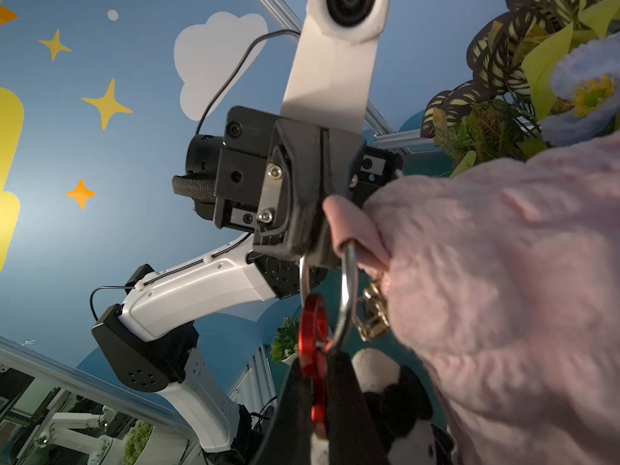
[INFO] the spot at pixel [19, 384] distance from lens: 72.2 cm
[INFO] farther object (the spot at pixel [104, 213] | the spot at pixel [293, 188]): the spot at pixel [104, 213]
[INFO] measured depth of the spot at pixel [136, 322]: 31.2 cm
